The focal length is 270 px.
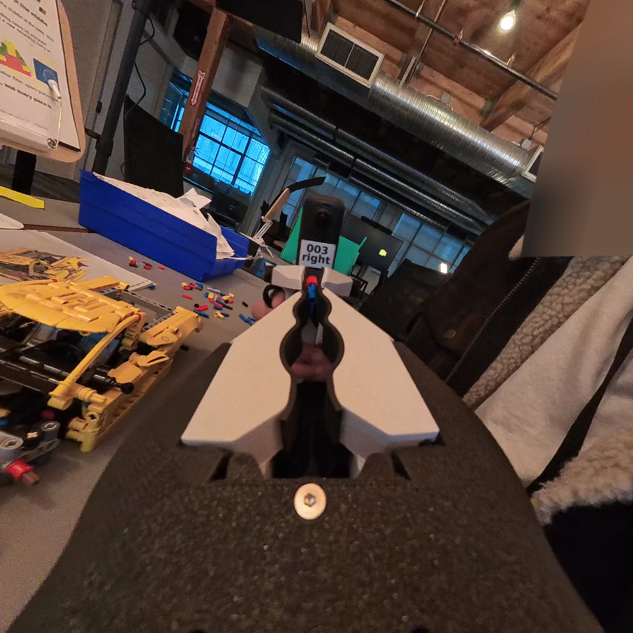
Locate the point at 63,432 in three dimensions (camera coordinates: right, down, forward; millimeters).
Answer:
(-158, 72, 166)

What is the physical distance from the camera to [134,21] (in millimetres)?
582

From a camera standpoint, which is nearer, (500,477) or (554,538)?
(500,477)

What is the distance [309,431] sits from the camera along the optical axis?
0.818 feet

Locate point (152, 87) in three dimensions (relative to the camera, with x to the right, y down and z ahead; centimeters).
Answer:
(-274.1, -383.9, 444.7)

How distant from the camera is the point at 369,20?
310.1 centimetres

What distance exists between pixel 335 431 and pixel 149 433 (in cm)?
4.9

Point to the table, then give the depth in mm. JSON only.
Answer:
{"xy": [222, 328], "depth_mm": 410}

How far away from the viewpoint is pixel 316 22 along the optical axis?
292.2 centimetres

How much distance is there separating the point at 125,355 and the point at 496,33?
14.035ft

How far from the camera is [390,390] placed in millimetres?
77

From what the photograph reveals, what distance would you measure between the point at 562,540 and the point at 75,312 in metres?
0.328

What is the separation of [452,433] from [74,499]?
0.199 meters

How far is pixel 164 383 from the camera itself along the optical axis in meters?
0.252

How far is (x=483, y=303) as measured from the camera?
1.009 ft

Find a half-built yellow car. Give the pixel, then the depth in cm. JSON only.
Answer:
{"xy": [85, 328], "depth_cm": 17.0}

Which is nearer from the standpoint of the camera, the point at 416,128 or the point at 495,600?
the point at 495,600

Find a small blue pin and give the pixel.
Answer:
[311,297]

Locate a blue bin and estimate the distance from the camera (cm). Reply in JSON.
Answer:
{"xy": [154, 229], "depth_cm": 51.6}

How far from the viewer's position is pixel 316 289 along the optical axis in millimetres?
135
